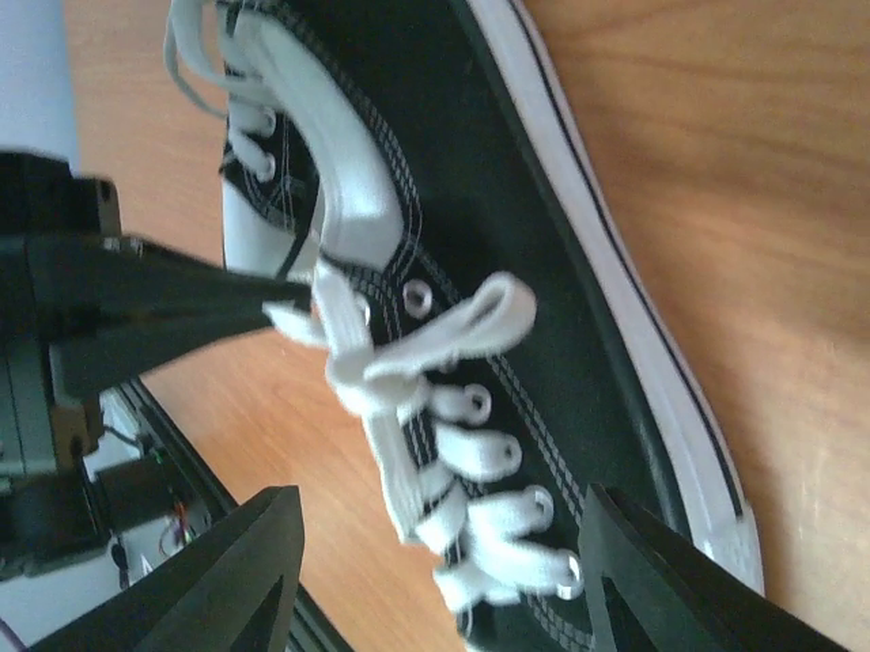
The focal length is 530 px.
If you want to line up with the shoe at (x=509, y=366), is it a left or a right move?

Right.

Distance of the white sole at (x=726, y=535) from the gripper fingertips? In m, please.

0.074 m.

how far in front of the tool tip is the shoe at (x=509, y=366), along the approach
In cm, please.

5.6 cm.

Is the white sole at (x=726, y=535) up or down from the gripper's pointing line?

Down.

